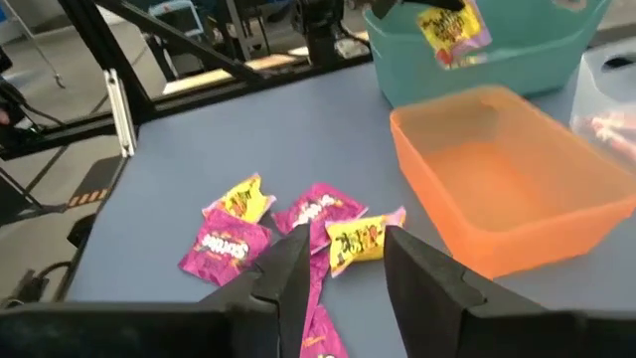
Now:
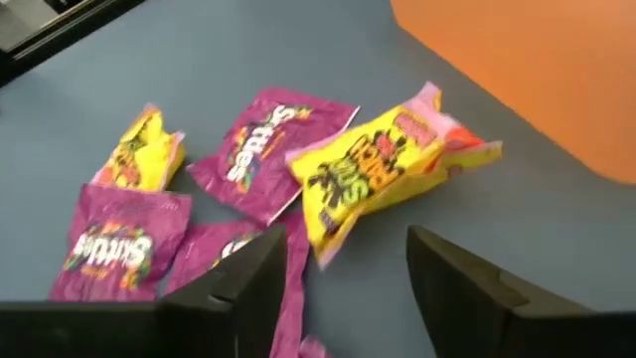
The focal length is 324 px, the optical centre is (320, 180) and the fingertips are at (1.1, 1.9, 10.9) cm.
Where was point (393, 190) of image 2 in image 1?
[371, 252]
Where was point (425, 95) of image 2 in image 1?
[397, 213]
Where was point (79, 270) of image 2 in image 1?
[205, 253]
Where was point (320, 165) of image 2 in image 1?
[342, 233]
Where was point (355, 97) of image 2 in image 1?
[366, 202]
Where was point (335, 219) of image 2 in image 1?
[344, 258]
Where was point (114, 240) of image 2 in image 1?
[226, 242]
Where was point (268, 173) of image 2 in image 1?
[315, 229]
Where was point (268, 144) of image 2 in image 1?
[318, 215]
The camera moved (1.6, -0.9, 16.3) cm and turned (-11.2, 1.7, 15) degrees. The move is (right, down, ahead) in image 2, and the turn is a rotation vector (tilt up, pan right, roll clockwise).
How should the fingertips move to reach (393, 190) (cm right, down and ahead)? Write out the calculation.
In image 1: (371, 252)
Lens distortion: small, but the shift is too small to rely on once the turn is undone
Depth by eye ≈ 11.6 cm
Right of the camera = (x − centre x) × depth ÷ focal length = (393 − 320) × 11.6 ÷ 324 = 2.6 cm
Down from the camera = (y − centre y) × depth ÷ focal length = (190 − 180) × 11.6 ÷ 324 = 0.4 cm
From the fingertips = (right, down, depth) − fingertips = (2.6, 0.4, 11.6) − (1.1, 1.9, 10.9) = (1.5, -1.5, 0.7) cm
Between the fingers? maybe
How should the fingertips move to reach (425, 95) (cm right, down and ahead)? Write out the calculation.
In image 1: (397, 213)
Lens distortion: small
Without the rotation = (397, 213) rotated by (11.2, -1.7, -15) degrees = (385, 130)
Parallax in x = 385 − 425 = -40 px
Pixels from centre = 385 − 320 = 65 px
Depth = (focal length × move right − pixels from centre × move ahead) ÷ parallax = (324 × 1.6 − 65 × 16.3) ÷ (-40) = (518.4 − 1059.5) ÷ (-40) = -541.1 ÷ (-40) = 13.5 cm
Right of the camera = (x − centre x) × depth ÷ focal length = (425 − 320) × 13.5 ÷ 324 = 4.4 cm
Down from the camera = (y − centre y) × depth ÷ focal length = (95 − 180) × 13.5 ÷ 324 = -3.5 cm
From the fingertips = (right, down, depth) − fingertips = (4.4, -3.5, 13.5) − (1.1, 1.9, 10.9) = (3.3, -5.4, 2.6) cm
Between the fingers? no
